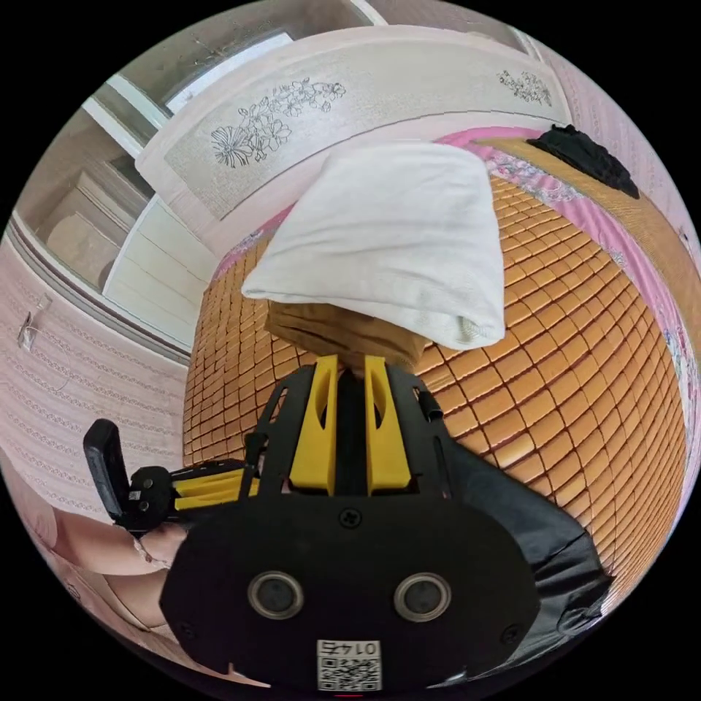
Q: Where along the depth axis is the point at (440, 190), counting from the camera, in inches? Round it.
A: Approximately 7 inches.
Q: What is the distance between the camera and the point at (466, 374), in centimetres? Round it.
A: Its depth is about 18 centimetres.
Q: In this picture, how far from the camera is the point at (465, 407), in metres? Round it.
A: 0.17 metres or so.
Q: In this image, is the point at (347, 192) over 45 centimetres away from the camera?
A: No
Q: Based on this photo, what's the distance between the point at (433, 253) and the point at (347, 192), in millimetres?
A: It's about 181 millimetres.
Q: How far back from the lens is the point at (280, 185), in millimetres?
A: The depth is 499 millimetres.
